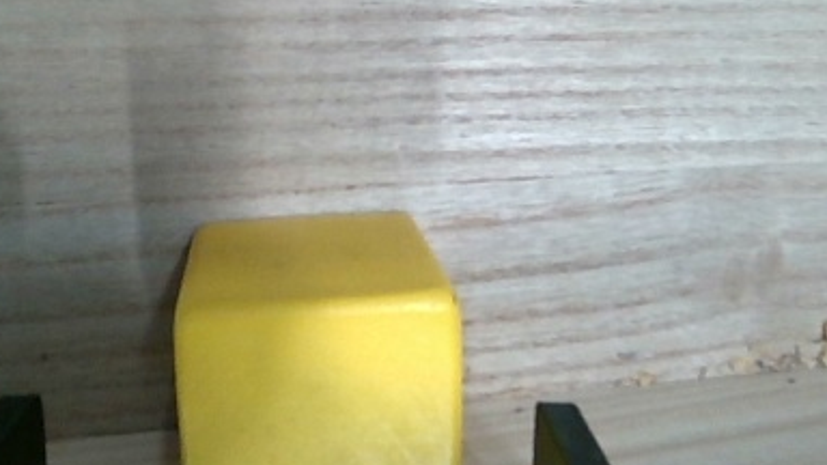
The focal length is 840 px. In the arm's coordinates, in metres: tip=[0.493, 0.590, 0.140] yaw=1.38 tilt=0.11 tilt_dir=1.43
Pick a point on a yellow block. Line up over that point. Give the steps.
Yellow block: at (317, 377)
Going straight down, the gripper lands at: (297, 422)
Offset right in the picture ≈ 0.003 m
Offset up in the picture ≈ 0.017 m
Picture right, in the arm's axes = (cos(yaw), sin(yaw)) = (cos(1.38), sin(1.38)) = (0.190, 0.982)
Picture up, in the arm's axes = (-sin(yaw), cos(yaw)) = (-0.982, 0.190)
Move = offset right × picture right + offset up × picture up = 0.003 × (0.190, 0.982) + 0.017 × (-0.982, 0.190) = (-0.016, 0.006) m
New position = tip + move = (0.493, 0.590) + (-0.016, 0.006) = (0.477, 0.596) m
Distance to move = √((-0.016)² + 0.006²) = 0.017 m
Lined up to begin with (within 0.02 m)? 0.017 < 0.02, so yes
